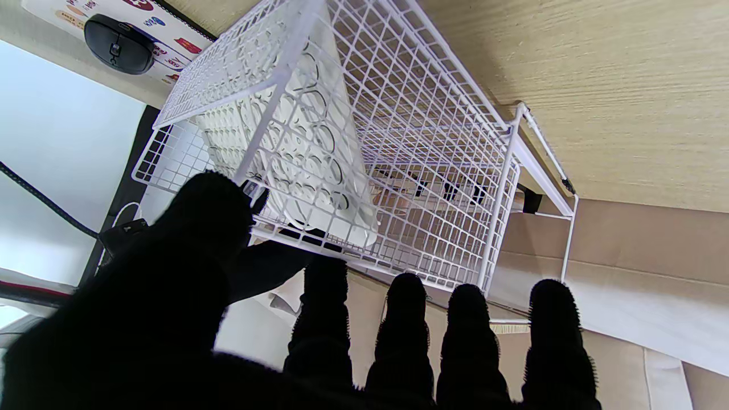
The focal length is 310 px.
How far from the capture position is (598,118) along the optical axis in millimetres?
231

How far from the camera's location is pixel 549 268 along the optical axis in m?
0.42

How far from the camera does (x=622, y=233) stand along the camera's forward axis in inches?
14.74

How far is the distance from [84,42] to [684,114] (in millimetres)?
618

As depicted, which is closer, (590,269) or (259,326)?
(590,269)

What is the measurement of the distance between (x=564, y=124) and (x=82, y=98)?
2.850 feet

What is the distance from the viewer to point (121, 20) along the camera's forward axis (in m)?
0.29

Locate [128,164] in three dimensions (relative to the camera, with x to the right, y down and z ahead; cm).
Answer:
(-56.9, -9.9, 72.1)

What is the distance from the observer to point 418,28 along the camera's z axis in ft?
0.61

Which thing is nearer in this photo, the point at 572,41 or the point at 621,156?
the point at 572,41

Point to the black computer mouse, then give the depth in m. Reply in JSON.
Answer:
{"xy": [118, 44], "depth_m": 0.296}

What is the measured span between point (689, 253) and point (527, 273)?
6.68 inches

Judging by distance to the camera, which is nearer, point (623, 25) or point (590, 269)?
point (623, 25)

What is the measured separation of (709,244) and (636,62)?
0.29 m

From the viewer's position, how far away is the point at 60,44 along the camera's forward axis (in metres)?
0.42

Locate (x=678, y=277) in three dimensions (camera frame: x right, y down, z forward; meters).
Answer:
(0.332, 0.077, 0.331)

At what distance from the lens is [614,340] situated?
0.36m

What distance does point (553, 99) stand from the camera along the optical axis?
0.23 meters
